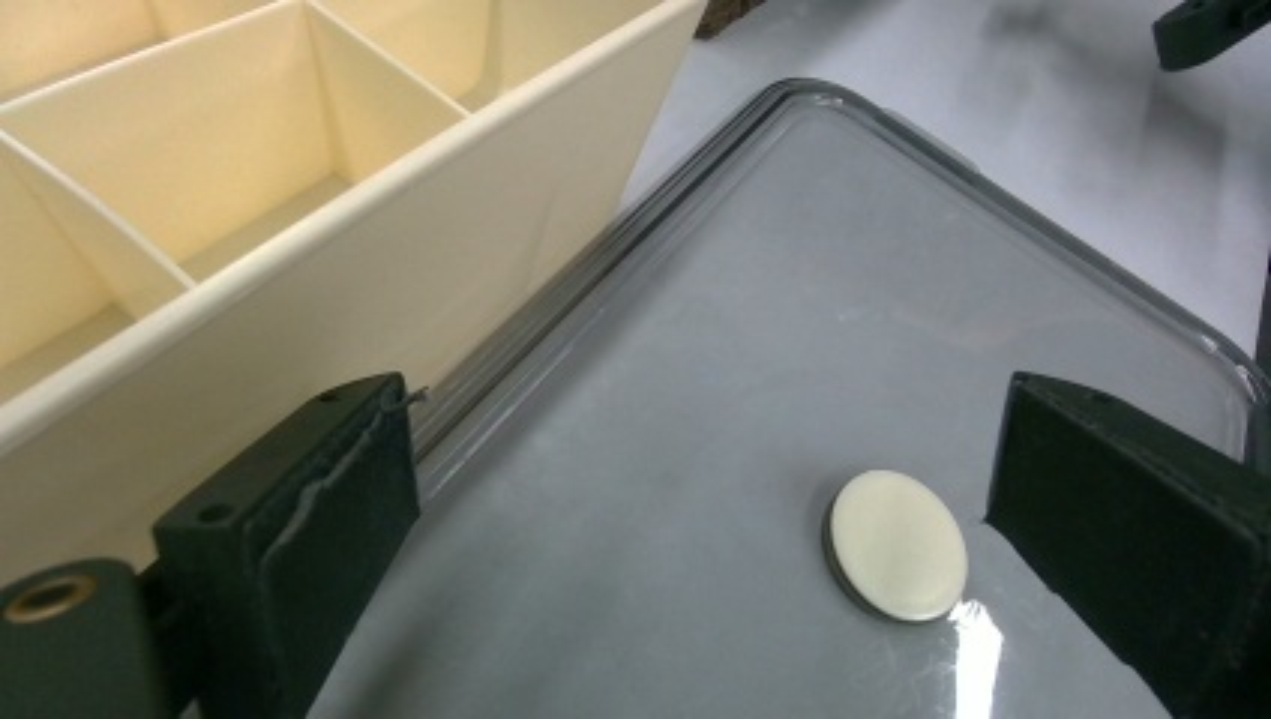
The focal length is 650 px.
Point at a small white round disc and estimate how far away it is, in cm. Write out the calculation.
Position in the image: (897, 546)
Endpoints: (849, 486), (949, 606)
Apparent size = √((949 − 849)² + (606 − 486)²) = 156 px
Real size ≈ 3.4 cm
Distance from the camera = focal length × real size ÷ apparent size = 650 × 3.4 ÷ 156 = 14.2 cm
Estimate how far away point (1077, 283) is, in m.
0.226
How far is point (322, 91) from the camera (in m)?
0.141
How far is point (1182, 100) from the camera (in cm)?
32.0
